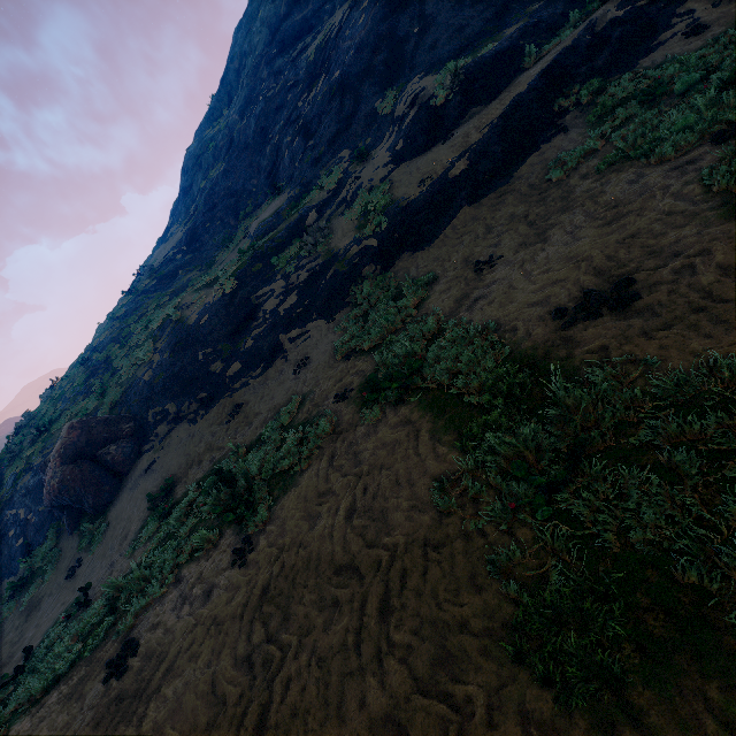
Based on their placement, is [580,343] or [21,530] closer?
[580,343]

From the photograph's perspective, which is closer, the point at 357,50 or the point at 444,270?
the point at 444,270

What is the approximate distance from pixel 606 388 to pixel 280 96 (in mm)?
27502

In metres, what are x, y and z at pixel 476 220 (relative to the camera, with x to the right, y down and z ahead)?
(2.69, -3.66, 9.11)

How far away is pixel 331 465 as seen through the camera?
560 centimetres

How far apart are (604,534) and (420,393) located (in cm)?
308

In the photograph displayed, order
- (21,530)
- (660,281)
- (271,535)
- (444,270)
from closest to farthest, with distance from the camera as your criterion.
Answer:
(660,281)
(271,535)
(444,270)
(21,530)

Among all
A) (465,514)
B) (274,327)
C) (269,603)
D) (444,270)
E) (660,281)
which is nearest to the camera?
(465,514)

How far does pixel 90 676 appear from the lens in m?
5.30

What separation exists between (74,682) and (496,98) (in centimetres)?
1680

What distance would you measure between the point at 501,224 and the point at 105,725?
10056mm

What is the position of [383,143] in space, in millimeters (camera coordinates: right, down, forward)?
(602, -8715, 14266)

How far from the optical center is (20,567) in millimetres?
14422

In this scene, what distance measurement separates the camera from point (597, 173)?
6711 millimetres

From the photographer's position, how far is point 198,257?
79.9 feet

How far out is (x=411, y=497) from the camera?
3891 millimetres

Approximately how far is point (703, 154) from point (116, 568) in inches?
546

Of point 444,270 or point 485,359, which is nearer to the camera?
point 485,359

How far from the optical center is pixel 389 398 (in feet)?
18.9

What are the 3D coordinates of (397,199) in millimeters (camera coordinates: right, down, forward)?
(900, -5172, 11297)

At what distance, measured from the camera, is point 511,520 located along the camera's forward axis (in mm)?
2922

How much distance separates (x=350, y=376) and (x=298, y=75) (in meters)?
23.1

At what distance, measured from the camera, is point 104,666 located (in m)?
5.32
